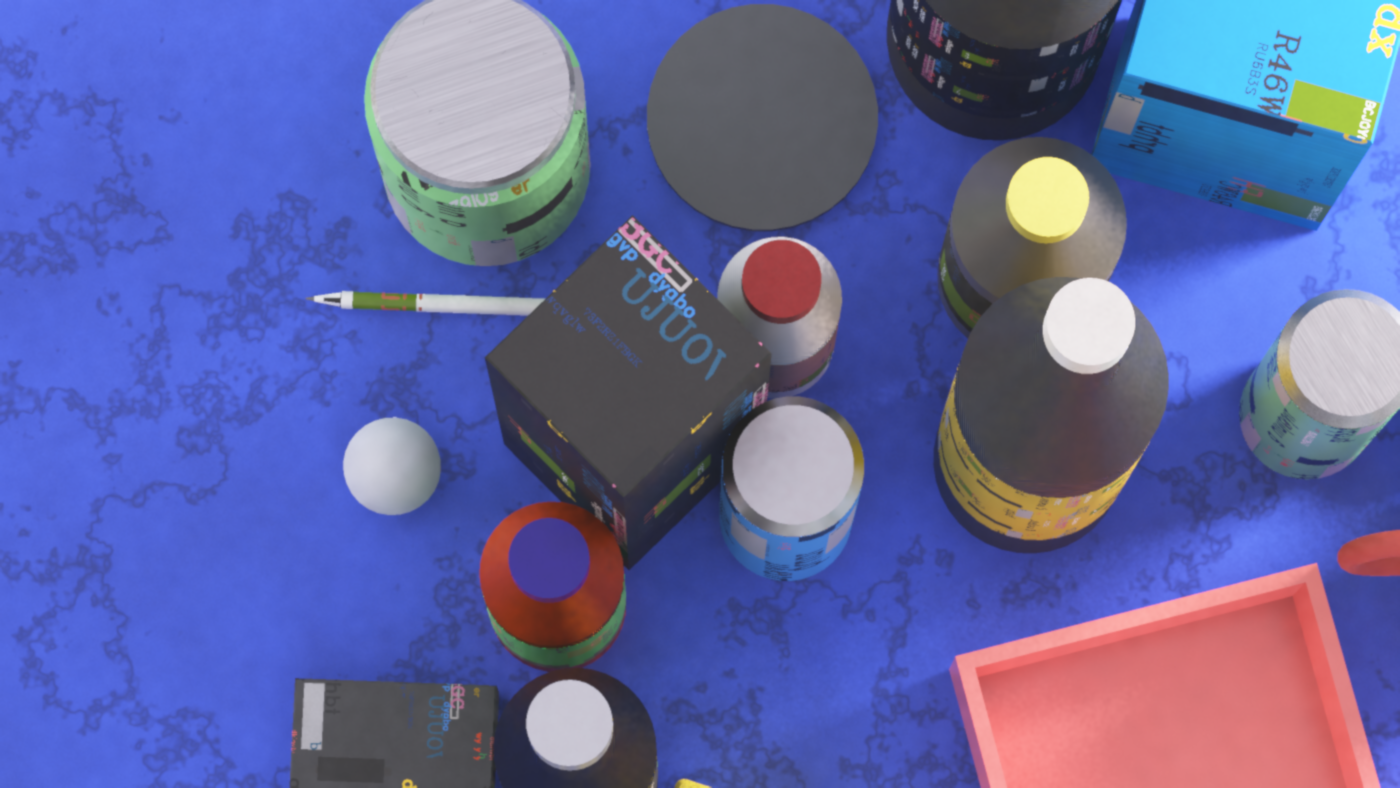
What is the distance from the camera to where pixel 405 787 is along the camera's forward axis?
1897 mm

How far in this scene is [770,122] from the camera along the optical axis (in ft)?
6.449

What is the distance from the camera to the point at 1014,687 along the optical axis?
6.327ft

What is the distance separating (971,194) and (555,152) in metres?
0.159

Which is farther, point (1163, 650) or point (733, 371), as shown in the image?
point (1163, 650)

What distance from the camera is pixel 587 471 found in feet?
5.816

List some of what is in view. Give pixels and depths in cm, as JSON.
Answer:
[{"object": "bottle", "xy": [575, 734], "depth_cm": 169.6}]

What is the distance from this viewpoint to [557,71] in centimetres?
182.8

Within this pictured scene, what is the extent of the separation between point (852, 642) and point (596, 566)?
0.496 feet

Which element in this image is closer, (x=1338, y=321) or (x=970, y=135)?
(x=1338, y=321)

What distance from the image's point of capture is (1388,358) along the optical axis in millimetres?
1818

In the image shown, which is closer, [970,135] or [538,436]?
[538,436]

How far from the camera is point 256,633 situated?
193.4 cm

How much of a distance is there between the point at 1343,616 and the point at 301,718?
1.361 ft

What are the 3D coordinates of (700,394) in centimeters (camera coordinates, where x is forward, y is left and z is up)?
(174.9, 0.0, 0.0)

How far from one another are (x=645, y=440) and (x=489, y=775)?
211 millimetres

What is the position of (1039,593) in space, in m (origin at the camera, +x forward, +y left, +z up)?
(1.938, -0.135, -0.079)

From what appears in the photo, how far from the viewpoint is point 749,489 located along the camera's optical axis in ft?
5.934
